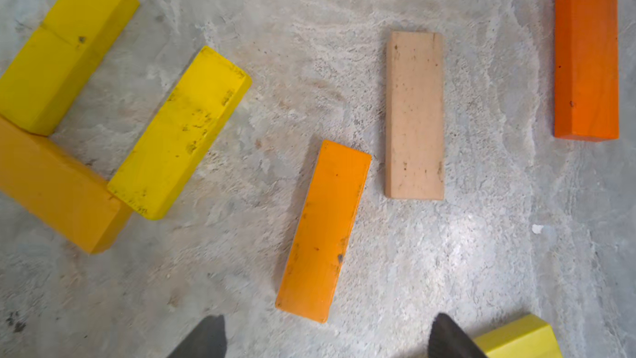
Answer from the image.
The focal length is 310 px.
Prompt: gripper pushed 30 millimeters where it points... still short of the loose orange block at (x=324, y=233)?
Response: Yes

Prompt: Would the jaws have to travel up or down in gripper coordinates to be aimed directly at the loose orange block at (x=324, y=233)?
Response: Down

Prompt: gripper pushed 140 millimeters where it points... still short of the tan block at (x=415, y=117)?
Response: No

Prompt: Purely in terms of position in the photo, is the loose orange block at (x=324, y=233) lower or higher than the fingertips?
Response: Higher

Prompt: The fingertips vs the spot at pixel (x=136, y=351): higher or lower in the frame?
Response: Higher

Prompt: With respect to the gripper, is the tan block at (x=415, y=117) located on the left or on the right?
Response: Right

